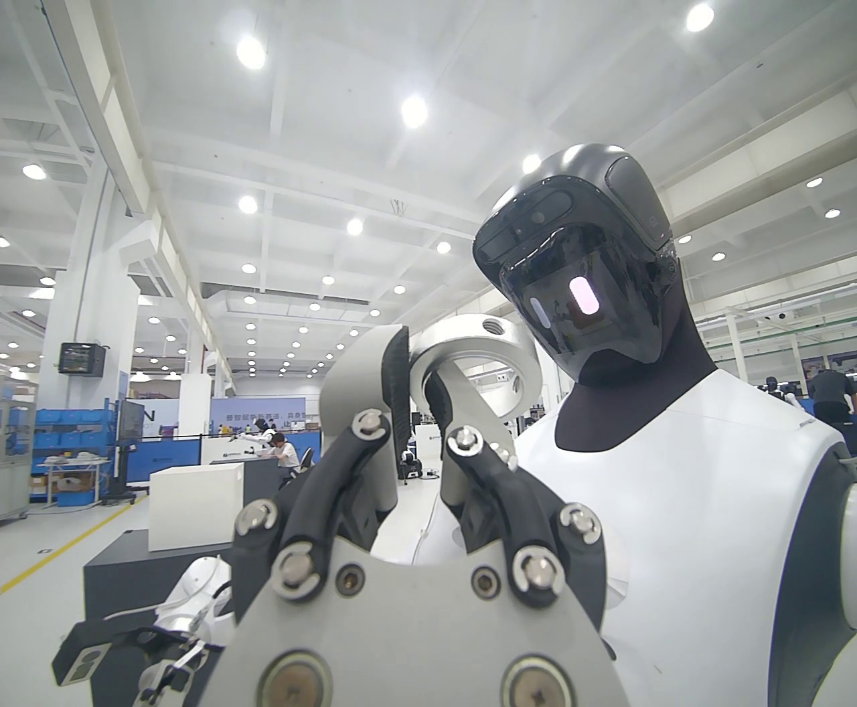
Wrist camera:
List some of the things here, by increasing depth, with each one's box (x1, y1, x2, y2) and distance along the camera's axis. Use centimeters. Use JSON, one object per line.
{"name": "humanoid robot", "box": [473, 145, 857, 707], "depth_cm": 18.8}
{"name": "white box", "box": [149, 463, 244, 551], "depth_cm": 99.6}
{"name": "blue storage bin", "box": [60, 410, 84, 424], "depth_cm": 395.1}
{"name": "blue storage bin", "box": [60, 432, 81, 449], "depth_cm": 406.8}
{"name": "blue storage bin", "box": [80, 410, 105, 424], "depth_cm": 407.4}
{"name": "blue storage bin", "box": [80, 432, 106, 448], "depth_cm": 415.7}
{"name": "black monitor", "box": [117, 400, 145, 445], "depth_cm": 483.8}
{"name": "blue partition panel", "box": [127, 438, 200, 483], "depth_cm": 509.4}

